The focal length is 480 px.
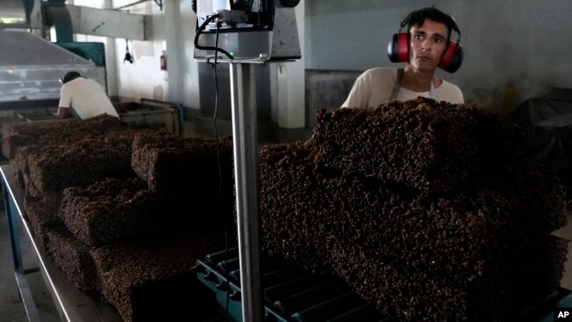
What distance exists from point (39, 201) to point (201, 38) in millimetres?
1344

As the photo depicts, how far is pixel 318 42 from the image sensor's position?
23.4 feet

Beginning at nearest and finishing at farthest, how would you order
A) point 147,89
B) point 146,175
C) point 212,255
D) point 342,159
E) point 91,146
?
1. point 342,159
2. point 212,255
3. point 146,175
4. point 91,146
5. point 147,89

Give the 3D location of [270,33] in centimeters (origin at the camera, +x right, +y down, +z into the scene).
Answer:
(-2, -20, 73)

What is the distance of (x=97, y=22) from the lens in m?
4.84

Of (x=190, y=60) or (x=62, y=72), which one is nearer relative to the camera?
(x=62, y=72)

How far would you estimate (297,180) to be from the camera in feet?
3.51

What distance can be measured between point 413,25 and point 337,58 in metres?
5.39

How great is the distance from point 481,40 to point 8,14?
14.1 feet

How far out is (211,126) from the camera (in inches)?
257

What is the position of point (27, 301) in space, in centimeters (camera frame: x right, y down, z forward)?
(-131, 71, 241)

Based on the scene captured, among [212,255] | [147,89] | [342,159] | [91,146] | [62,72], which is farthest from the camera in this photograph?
[147,89]

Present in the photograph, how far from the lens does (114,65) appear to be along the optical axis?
9586 millimetres

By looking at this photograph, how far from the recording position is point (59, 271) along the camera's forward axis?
1.62 meters

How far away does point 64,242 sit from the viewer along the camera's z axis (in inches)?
61.8

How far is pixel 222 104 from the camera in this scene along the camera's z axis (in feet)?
21.5

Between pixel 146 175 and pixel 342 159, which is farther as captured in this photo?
pixel 146 175

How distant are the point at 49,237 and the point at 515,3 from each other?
14.5 ft

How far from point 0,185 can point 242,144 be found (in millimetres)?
3932

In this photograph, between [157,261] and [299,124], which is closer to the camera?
[157,261]

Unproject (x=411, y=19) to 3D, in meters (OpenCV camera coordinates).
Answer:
(0.39, -0.44, 1.48)

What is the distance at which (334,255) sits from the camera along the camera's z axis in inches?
40.3

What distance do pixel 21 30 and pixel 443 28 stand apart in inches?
146
